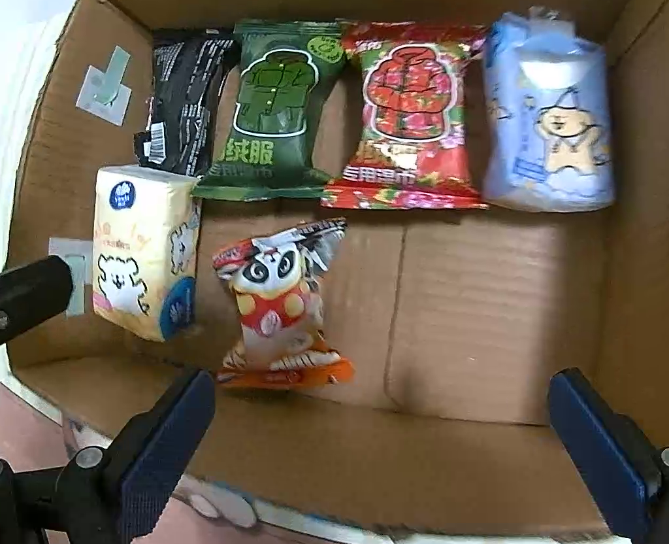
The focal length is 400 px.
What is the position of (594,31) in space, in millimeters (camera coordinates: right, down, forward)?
(152, -145, 171)

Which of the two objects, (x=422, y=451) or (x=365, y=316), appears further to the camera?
(x=365, y=316)

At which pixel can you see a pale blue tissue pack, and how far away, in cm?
(552, 118), 17.3 cm

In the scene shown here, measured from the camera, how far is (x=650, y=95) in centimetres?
13.6

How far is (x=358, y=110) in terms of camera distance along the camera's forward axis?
22.4 cm

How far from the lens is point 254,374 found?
0.672 ft

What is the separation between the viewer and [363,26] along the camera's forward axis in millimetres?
205

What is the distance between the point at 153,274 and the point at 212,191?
56 millimetres

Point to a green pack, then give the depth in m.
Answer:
[271,113], 0.195 m

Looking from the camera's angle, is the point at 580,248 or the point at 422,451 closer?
the point at 422,451

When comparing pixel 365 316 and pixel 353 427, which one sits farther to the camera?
pixel 365 316

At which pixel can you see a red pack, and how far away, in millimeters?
(409,118), 192 millimeters

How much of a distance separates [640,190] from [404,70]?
139mm

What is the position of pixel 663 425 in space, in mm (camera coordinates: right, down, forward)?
(129, 65, 112)

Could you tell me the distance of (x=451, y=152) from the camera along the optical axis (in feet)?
0.614

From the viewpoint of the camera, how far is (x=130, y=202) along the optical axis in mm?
201

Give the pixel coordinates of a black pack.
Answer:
(186, 99)

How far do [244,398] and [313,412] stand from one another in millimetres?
41

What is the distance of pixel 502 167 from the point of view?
174 millimetres

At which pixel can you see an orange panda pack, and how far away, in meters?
[285,303], 0.194 meters

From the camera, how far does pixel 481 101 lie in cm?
18.9

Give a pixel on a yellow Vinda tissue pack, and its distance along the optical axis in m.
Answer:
(142, 250), 0.205 m

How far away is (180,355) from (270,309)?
4.17 inches
